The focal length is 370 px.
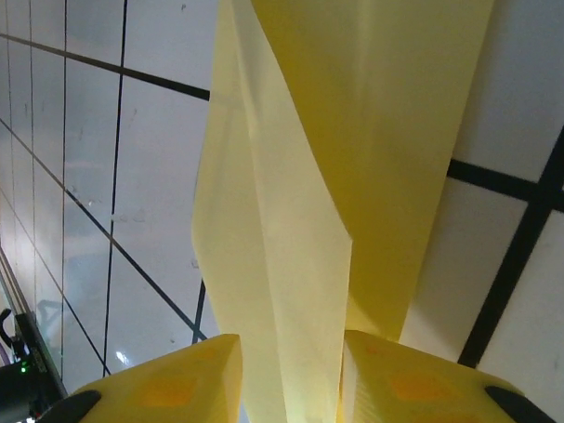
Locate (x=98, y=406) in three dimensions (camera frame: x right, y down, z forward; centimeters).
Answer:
(-3.0, 3.2, 5.9)

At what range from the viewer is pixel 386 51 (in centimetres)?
8.7

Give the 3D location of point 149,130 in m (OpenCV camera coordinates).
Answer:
(-0.065, -0.040, 0.180)

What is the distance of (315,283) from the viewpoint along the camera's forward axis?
10.2cm

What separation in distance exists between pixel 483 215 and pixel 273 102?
66mm

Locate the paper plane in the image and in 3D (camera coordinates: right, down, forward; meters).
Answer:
(354,128), at (0.019, -0.021, 0.095)

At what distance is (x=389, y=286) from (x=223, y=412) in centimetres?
4.8

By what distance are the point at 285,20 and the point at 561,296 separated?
9.8cm

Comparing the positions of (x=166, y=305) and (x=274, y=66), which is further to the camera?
(x=166, y=305)

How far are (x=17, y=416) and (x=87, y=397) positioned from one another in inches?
16.93

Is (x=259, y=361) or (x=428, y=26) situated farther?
(x=259, y=361)

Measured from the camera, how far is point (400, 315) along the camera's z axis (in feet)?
0.300

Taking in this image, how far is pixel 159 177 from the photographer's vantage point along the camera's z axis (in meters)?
0.177

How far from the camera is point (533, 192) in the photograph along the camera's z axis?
2.79 inches

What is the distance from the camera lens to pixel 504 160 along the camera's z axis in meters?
0.074

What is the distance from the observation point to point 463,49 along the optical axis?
7.7 centimetres

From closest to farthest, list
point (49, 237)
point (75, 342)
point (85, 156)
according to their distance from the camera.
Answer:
point (85, 156) < point (75, 342) < point (49, 237)

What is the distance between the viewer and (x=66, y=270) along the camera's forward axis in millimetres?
309
